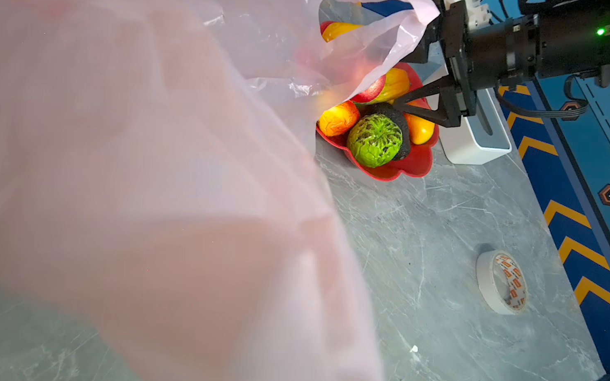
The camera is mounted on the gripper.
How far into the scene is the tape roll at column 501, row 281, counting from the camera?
about 46.6 centimeters
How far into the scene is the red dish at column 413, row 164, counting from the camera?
about 40.5 centimeters
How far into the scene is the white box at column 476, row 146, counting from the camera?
about 46.5 centimeters
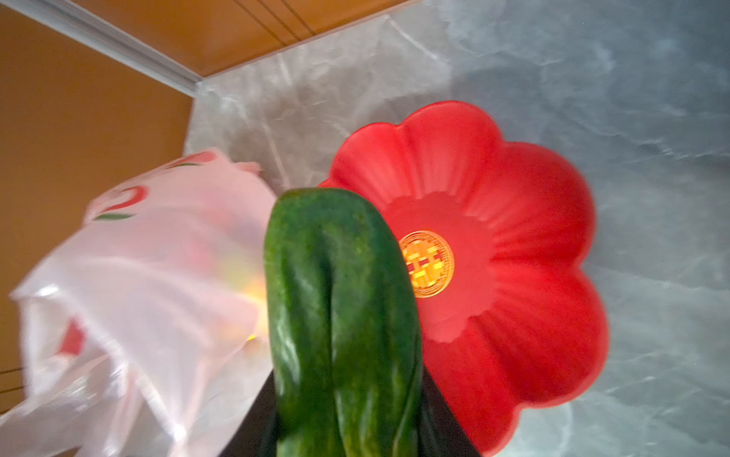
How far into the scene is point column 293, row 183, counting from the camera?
about 38.2 centimeters
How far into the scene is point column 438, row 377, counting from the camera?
about 21.1 centimeters
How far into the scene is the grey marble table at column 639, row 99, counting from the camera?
about 18.3 centimeters
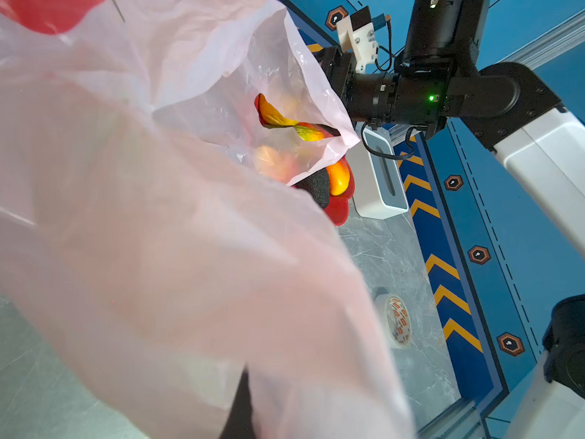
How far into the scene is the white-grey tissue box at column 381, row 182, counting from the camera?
about 54.9 centimeters
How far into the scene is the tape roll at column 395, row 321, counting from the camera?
about 53.6 centimeters
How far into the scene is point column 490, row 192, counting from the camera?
about 70.9 centimeters
